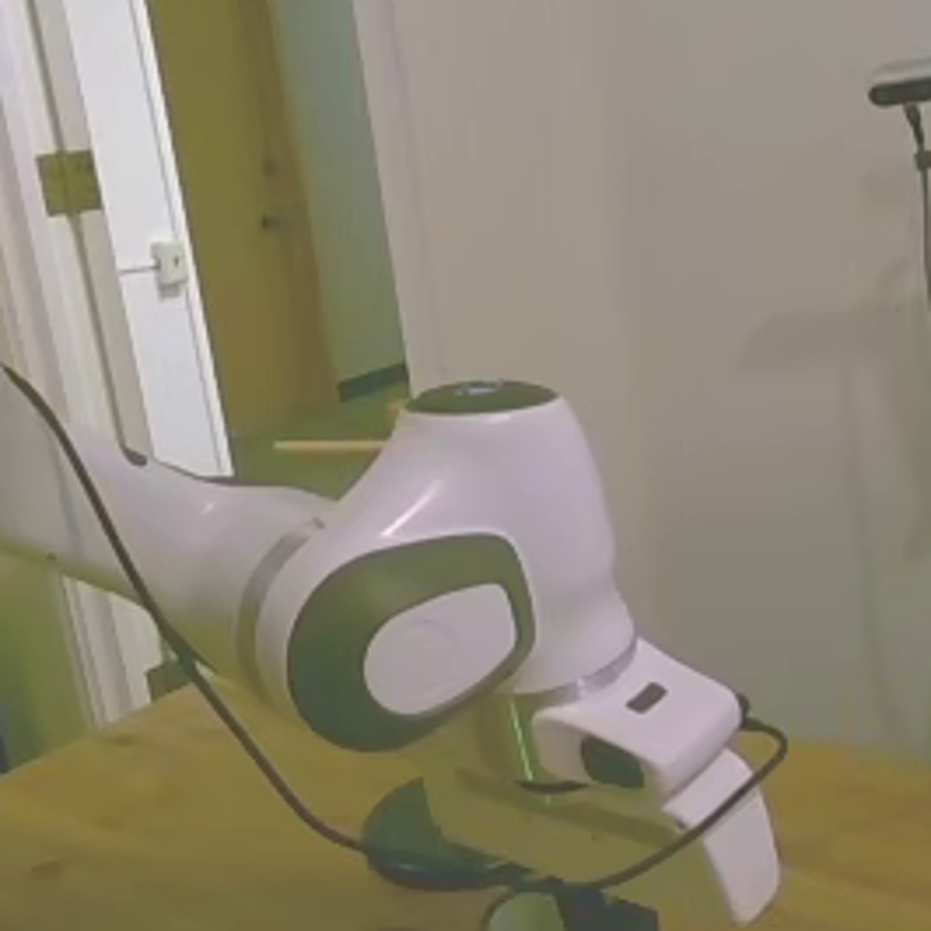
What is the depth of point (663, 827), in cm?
62.2
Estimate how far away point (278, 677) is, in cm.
55.1
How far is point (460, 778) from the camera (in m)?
0.713
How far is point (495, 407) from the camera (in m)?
0.579
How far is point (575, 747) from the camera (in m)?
0.608
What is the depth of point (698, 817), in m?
0.591
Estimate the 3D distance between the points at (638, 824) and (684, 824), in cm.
4.0
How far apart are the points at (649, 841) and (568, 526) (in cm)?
15.4
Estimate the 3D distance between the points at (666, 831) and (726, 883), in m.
0.036
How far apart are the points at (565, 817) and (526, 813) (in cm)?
2.7
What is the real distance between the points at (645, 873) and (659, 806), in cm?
5.5
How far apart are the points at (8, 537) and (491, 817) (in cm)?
28.3
